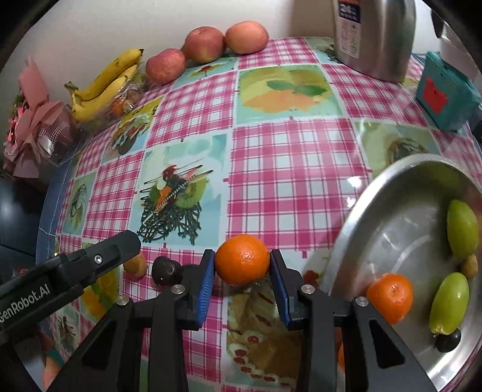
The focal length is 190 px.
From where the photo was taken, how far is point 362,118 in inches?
5.68

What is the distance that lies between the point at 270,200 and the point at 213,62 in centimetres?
29.2

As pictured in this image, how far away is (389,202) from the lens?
0.104 metres

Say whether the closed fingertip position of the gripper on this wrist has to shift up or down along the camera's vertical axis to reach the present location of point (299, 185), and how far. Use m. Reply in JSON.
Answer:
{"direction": "up", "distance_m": 0.054}

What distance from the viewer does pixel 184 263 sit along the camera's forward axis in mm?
152

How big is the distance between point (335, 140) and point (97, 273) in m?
0.210

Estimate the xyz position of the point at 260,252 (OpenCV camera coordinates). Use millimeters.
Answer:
(12, 28, 110)

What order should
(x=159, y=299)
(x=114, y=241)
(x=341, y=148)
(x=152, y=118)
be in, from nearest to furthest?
(x=159, y=299)
(x=114, y=241)
(x=341, y=148)
(x=152, y=118)

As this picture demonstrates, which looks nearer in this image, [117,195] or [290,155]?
[290,155]

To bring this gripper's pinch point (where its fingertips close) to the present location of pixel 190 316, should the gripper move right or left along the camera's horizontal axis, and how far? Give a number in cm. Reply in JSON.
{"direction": "left", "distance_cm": 2.3}

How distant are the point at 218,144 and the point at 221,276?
0.130 m

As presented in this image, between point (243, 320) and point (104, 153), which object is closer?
point (243, 320)

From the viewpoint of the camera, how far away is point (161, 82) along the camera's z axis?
266 millimetres

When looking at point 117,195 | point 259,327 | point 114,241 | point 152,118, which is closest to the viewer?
point 114,241

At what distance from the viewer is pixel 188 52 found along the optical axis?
0.237 m

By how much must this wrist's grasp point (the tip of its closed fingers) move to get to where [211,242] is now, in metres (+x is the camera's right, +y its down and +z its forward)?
(-0.026, -0.007, 0.022)

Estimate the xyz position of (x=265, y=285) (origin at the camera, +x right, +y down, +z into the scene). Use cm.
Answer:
(1.9, 5.8, 12.9)

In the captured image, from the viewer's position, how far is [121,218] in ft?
0.634

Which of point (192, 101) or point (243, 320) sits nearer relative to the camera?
point (243, 320)

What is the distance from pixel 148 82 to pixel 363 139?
399 mm

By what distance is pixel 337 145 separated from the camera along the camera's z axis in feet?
0.474

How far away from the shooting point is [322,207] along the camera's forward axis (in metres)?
0.134

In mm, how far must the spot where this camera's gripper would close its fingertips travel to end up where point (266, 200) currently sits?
50

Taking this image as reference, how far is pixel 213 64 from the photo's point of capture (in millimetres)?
253

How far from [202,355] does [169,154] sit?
0.212m

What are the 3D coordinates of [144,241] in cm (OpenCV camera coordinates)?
(-10.0, 3.5, 17.2)

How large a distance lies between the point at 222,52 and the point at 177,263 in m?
0.349
